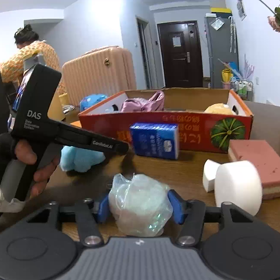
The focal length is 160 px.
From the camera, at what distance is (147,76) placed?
11.689 feet

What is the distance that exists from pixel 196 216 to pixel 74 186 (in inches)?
8.09

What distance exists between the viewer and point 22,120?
0.425ft

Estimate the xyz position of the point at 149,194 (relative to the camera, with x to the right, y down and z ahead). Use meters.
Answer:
(0.007, 0.042, 0.122)

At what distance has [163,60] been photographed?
14.060 feet

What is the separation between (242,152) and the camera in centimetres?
18.8

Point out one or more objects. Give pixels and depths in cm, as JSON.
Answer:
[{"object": "box", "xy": [183, 127], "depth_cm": 25.1}, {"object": "bag", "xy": [140, 204], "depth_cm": 11.4}]

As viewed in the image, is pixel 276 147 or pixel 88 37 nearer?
pixel 276 147

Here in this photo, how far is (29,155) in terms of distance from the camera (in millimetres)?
146

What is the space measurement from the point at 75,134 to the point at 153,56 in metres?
4.23

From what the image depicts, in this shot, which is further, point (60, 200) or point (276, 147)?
point (276, 147)

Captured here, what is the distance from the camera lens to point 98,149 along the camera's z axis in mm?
187

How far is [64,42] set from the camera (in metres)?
2.76

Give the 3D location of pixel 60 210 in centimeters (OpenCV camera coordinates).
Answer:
(-4.6, 3.9, 7.7)

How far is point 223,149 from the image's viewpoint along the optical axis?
0.799ft

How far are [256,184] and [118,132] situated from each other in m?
0.24

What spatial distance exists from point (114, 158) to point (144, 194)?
0.17m

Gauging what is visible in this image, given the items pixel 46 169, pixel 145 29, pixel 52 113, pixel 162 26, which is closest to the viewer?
pixel 46 169
